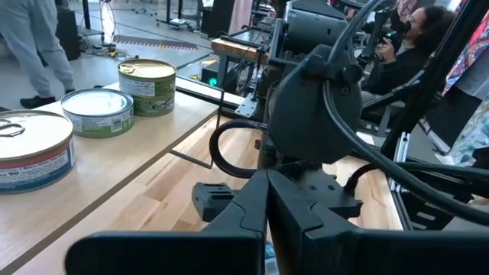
How far would my fingertips travel in a straight line to get to the gold-lidded can seen at [147, 75]? Round it. 0.32 m.
